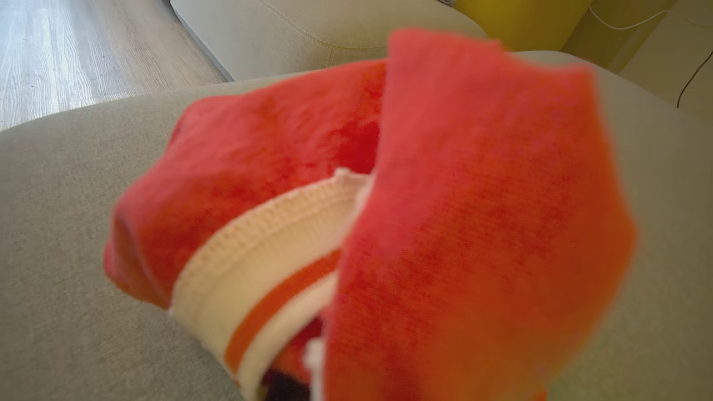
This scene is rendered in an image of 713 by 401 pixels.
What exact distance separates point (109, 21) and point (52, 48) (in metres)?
0.303

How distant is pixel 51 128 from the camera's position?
8.12 inches

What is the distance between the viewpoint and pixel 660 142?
12.60 inches

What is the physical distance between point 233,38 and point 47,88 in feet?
2.080

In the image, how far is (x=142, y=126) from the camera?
213 millimetres

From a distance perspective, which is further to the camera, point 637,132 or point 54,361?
point 637,132

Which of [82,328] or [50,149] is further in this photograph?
[50,149]

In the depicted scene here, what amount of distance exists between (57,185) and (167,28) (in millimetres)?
1404

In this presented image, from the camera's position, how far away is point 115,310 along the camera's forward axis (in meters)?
0.125

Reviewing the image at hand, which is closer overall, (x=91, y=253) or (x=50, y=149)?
(x=91, y=253)

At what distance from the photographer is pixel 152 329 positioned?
0.120 metres

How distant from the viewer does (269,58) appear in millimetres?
574

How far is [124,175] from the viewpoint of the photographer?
0.581ft

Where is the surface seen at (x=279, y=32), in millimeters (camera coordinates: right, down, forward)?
(-144, -323, 521)

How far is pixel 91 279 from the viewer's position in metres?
0.133

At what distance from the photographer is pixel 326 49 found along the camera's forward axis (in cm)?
45.5

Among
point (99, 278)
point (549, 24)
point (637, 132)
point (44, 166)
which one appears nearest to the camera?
point (99, 278)

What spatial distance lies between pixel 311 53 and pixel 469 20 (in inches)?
15.64

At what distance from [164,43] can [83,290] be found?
1.334 m

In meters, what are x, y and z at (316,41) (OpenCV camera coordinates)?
(-0.065, -0.268, 0.460)

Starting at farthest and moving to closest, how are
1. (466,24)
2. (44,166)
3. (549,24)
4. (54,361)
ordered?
(549,24) > (466,24) > (44,166) > (54,361)

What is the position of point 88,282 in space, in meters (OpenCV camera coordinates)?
(-0.131, 0.039, 0.132)

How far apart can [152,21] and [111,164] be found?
149.1cm
